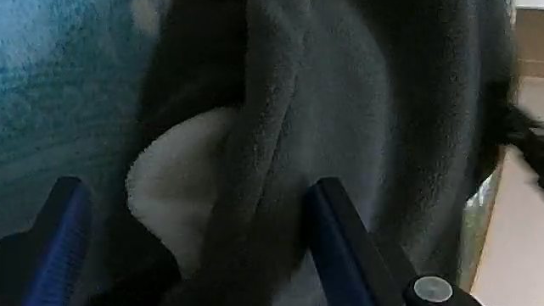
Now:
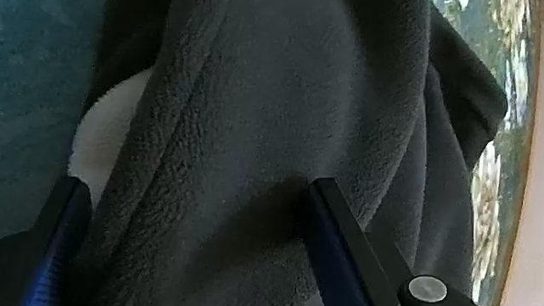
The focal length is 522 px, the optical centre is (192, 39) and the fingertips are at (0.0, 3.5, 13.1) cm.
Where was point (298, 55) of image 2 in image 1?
[353, 110]
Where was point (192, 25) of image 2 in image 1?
[277, 75]
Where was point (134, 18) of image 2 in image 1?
[186, 65]
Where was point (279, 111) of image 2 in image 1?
[336, 157]
